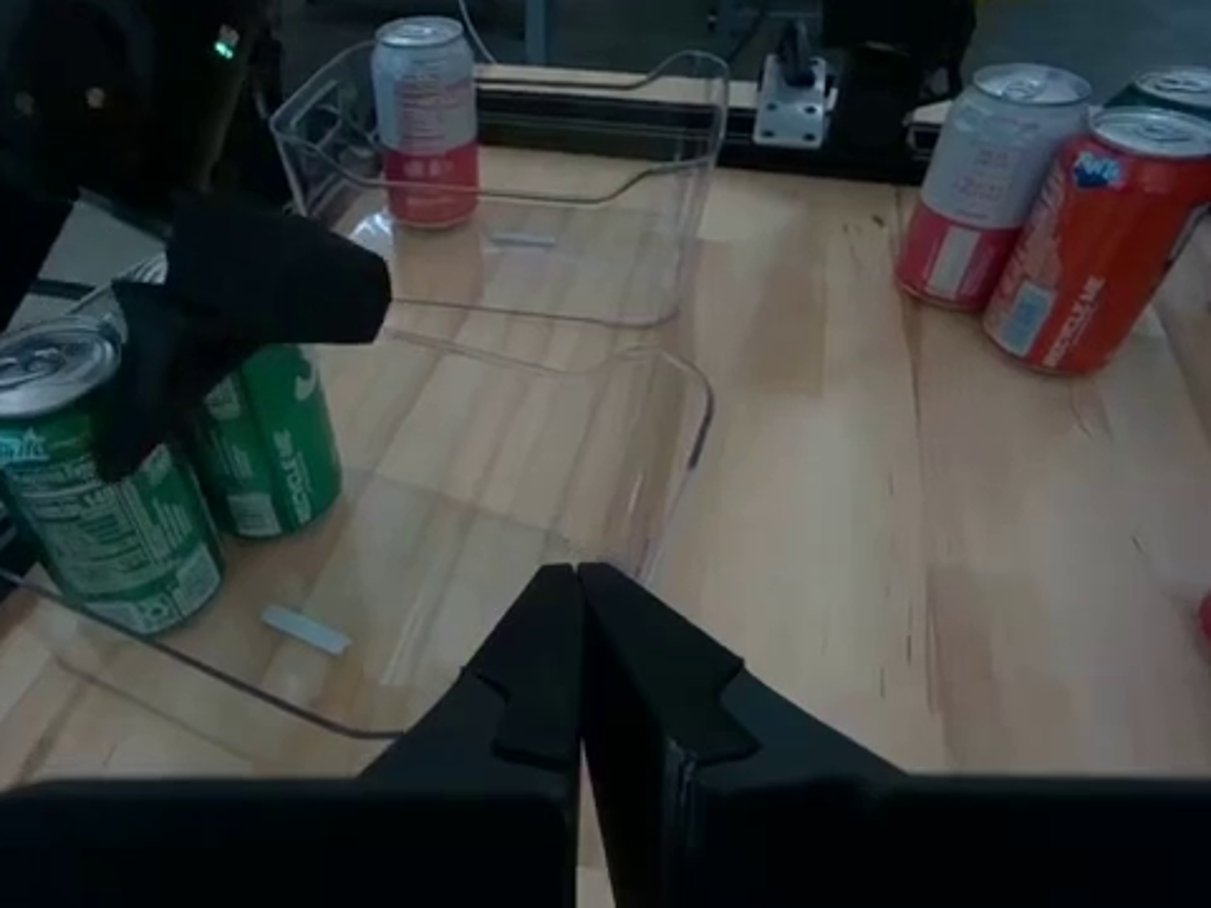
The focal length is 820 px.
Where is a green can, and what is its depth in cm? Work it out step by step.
Pixel: (122, 530)
Endpoints: (7, 334), (176, 625)
Apparent size = sqrt((176 - 7)**2 + (625 - 334)**2) = 337 px
Actual size ~ 12.3 cm
Distance = focal length * actual size / apparent size = 820 * 12.3 / 337 = 29.9 cm
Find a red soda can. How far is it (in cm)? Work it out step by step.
Pixel: (425, 99)
Endpoints: (378, 125), (476, 118)
Apparent size = sqrt((476 - 378)**2 + (125 - 118)**2) = 98 px
Actual size ~ 6.3 cm
Distance = focal length * actual size / apparent size = 820 * 6.3 / 98 = 52.7 cm
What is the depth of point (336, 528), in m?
0.382
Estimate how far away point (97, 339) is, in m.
0.274
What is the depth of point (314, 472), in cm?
35.2
